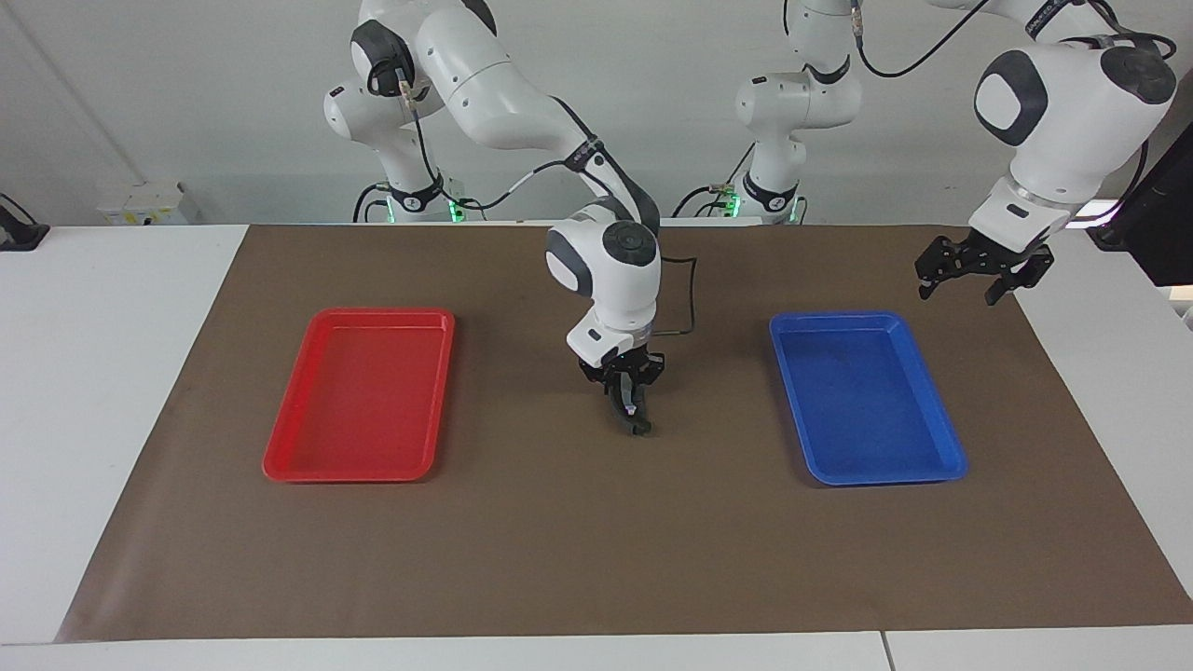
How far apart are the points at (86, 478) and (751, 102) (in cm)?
131.7
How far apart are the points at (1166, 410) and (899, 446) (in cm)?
51.8
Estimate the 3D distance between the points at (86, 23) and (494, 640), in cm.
178.5
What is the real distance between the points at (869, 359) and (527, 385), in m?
0.628
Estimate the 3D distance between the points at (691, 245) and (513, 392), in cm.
50.4
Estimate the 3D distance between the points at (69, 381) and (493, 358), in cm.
73.0
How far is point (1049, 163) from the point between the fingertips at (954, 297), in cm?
25.3
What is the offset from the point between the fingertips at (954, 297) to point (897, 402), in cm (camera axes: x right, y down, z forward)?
2.1, 17.1, 19.6
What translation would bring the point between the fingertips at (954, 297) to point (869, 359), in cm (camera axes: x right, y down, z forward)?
-0.6, 9.7, 24.2
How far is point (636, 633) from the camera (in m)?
0.786
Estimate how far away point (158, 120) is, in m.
1.679
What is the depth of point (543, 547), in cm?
85.2
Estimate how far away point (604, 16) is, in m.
1.495
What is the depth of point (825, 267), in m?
1.184
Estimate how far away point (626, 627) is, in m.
0.788
